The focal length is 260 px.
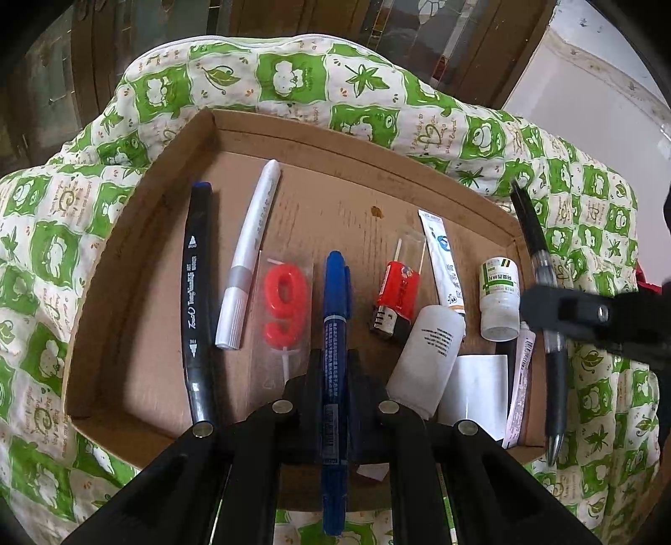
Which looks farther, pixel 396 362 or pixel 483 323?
pixel 483 323

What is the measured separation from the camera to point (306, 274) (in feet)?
0.474

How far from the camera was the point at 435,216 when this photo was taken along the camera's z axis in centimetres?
19.7

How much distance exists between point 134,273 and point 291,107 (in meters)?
0.142

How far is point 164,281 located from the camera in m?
0.120

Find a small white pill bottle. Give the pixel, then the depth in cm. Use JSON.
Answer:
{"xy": [498, 300], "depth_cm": 15.2}

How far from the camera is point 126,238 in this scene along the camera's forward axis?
0.314 feet

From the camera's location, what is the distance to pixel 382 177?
0.595 feet

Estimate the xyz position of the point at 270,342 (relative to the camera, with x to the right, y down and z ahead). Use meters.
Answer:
(-0.030, 0.026, 0.120)

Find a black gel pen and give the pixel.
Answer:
(556,384)

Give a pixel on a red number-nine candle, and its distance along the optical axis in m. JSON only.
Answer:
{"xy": [285, 302], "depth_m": 0.126}

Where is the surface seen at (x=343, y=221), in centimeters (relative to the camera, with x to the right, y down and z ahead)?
(0.8, -4.5, 16.9)

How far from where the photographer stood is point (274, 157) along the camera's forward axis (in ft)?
0.565

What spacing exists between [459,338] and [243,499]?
124 mm

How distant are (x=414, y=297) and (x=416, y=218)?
0.247 ft

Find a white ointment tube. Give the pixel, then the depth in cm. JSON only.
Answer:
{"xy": [444, 263], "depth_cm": 16.8}

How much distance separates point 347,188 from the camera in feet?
0.600

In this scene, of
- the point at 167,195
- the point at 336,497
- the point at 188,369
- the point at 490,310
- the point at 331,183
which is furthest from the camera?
the point at 331,183

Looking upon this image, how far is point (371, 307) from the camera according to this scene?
0.149 meters

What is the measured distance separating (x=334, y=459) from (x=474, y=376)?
90 millimetres

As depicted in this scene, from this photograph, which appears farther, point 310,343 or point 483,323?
point 483,323

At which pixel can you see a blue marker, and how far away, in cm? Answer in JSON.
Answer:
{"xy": [335, 335], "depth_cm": 11.4}

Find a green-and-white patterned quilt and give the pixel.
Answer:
(55, 234)
